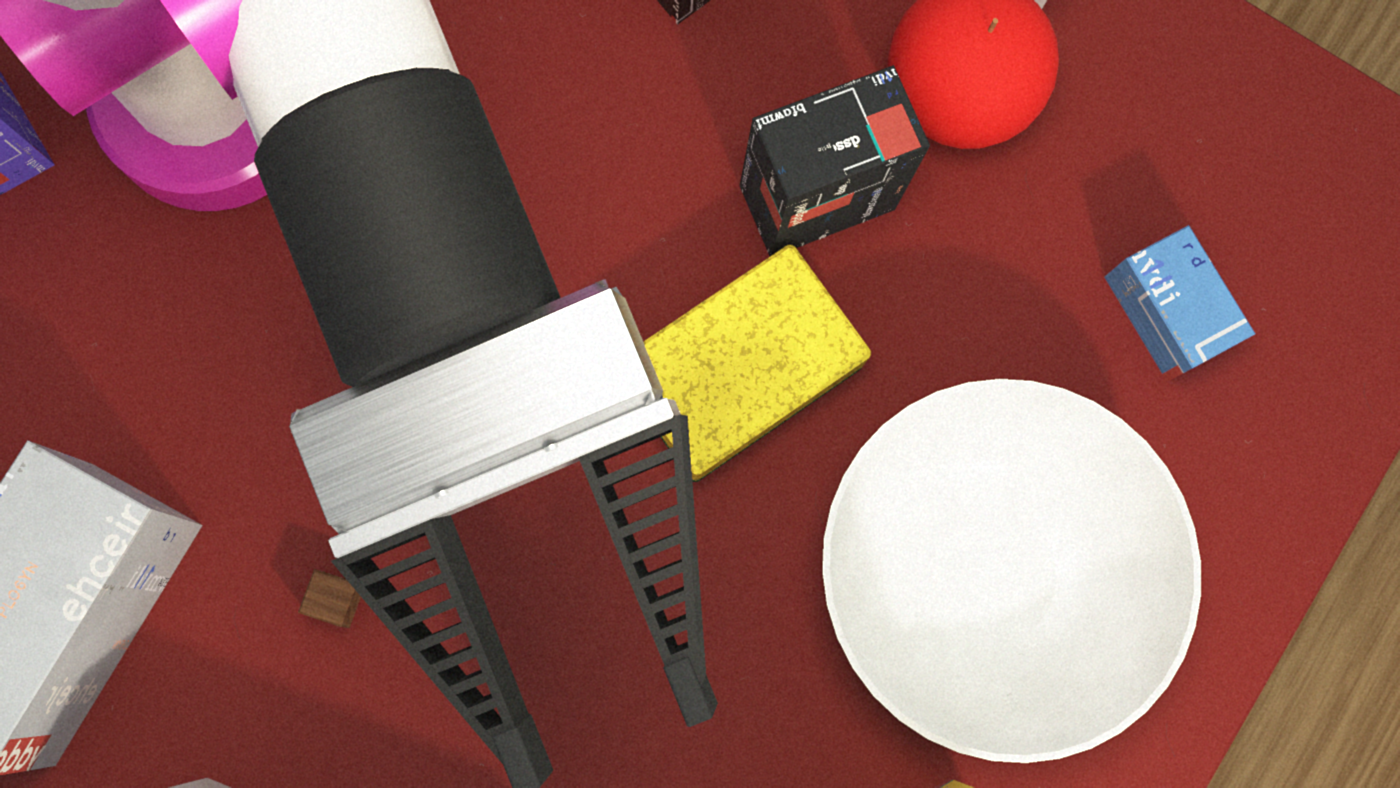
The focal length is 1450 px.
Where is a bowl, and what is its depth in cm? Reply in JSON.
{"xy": [1011, 570], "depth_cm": 69.9}
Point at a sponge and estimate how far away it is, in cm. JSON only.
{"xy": [753, 357], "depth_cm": 68.6}
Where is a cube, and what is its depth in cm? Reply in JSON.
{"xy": [330, 599], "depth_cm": 66.8}
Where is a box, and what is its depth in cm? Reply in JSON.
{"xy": [831, 160], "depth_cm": 63.9}
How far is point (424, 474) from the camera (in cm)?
40.8
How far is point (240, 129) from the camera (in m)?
0.694
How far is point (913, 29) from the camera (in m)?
0.688
